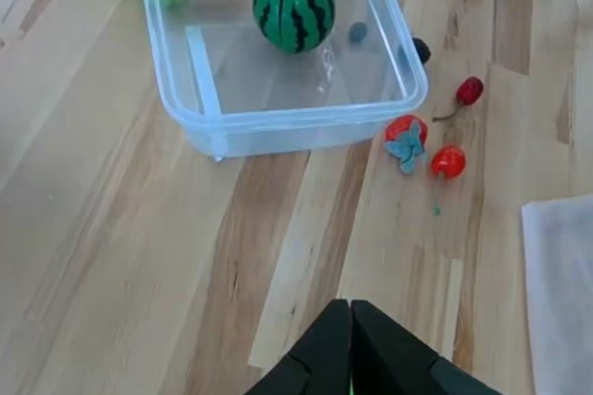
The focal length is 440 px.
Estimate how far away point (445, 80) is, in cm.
38.2
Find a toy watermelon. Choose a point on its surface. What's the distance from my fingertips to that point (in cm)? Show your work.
Where the fingertips would meet: at (358, 322), depth ≈ 11.0 cm
Toy watermelon: at (294, 20), depth ≈ 31.0 cm
Ahead = object depth - fingertip depth = 31.0 - 11.0 = 20.0 cm
Right of the fingertips ≈ -2.7 cm
Down from the fingertips ≈ -18.0 cm
Total distance = √(ahead² + right² + down²) = √(20.0² + (-2.7)² + (-18.0)²) = 27.0 cm
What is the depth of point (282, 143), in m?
0.308
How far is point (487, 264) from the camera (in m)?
0.324
